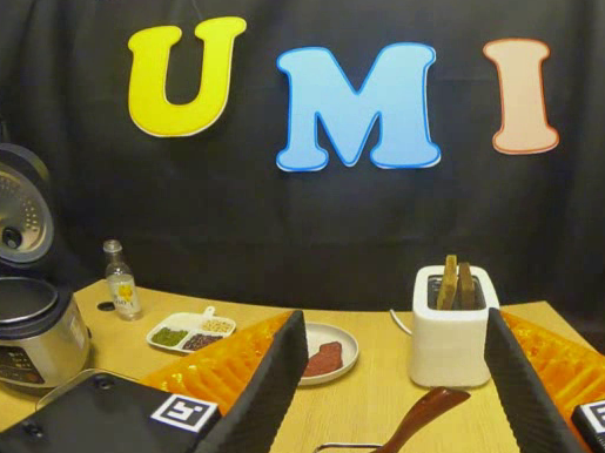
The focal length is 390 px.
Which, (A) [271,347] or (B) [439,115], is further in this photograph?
(B) [439,115]

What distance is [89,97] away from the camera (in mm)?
851

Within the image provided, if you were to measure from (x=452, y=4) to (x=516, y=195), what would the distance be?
53.1 cm

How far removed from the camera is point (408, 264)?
0.81 meters

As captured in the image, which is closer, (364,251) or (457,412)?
(457,412)

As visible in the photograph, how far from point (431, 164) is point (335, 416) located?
58.4 centimetres

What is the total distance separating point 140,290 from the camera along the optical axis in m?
0.94

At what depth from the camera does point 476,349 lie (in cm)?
44.7

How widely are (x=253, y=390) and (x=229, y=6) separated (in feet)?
3.05

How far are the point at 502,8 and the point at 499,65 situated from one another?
0.17 m

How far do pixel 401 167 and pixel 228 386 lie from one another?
28.55 inches

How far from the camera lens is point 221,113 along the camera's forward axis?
0.81m

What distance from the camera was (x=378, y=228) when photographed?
0.80 meters

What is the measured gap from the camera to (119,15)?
0.79 metres

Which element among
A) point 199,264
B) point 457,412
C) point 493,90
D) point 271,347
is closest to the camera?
point 271,347

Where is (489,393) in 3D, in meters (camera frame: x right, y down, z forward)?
(0.245, 0.294, 0.454)

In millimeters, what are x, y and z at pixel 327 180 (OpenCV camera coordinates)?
(52, -112, 799)

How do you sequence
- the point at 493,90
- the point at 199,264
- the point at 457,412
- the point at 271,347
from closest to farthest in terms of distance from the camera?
the point at 271,347, the point at 457,412, the point at 493,90, the point at 199,264

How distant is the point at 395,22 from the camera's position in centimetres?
70.0

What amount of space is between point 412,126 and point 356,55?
0.22 meters

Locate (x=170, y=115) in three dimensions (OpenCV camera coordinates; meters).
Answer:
(-0.325, -0.276, 0.824)

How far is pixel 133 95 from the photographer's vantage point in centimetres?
82.4

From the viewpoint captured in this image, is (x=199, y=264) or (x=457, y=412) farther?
(x=199, y=264)
